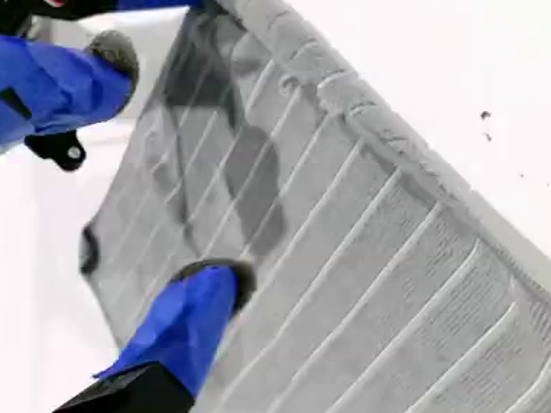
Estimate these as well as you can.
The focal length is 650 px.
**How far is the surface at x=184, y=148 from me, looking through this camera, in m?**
About 0.41 m

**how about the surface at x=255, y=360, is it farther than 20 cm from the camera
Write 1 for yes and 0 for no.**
1

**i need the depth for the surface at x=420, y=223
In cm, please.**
About 27 cm

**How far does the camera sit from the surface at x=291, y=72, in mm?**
About 330 mm

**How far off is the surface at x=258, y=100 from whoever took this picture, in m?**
About 0.35 m

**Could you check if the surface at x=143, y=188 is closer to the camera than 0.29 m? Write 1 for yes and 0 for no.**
0

